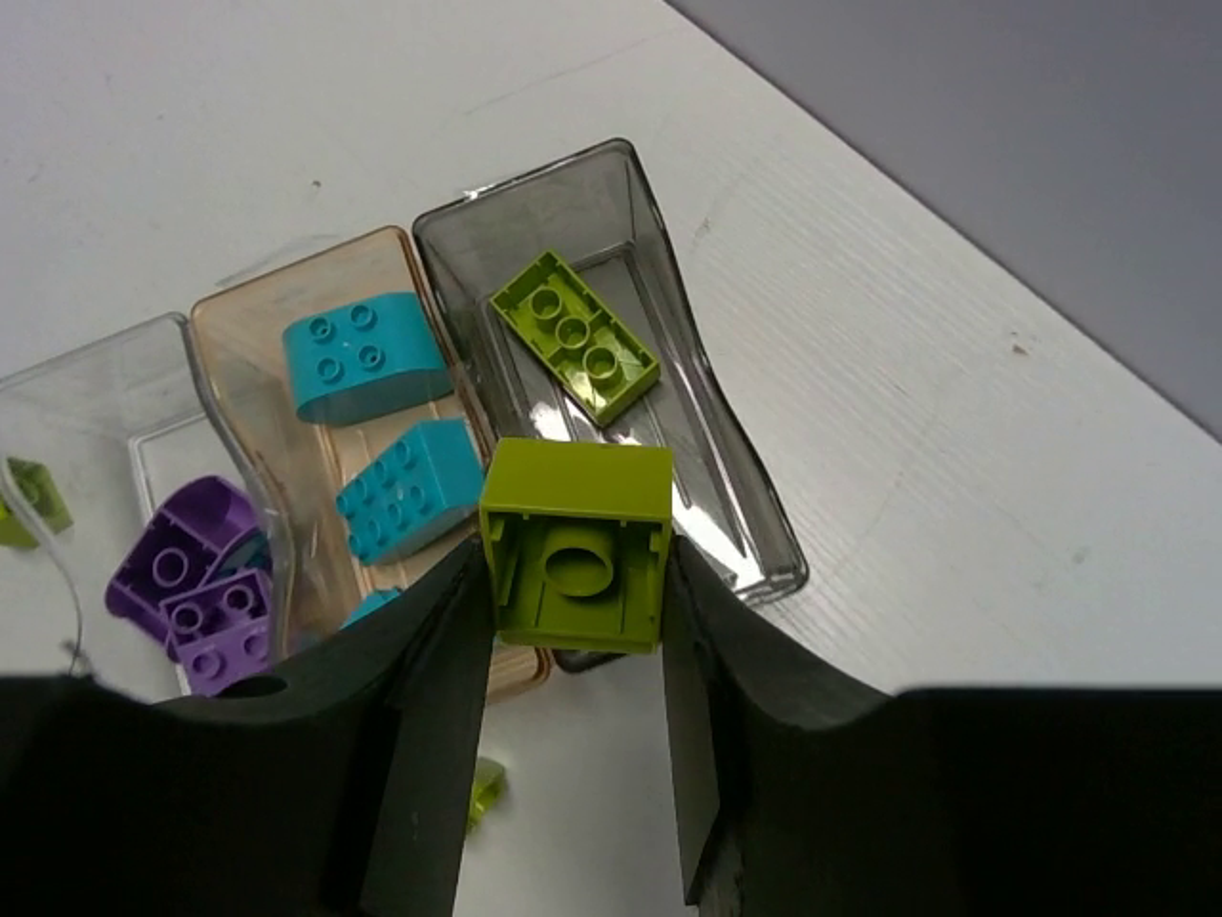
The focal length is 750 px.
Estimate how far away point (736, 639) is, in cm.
9.3
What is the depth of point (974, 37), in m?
0.313
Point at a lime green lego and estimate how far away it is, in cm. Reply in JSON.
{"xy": [575, 514], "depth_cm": 12.1}
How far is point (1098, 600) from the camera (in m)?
0.273
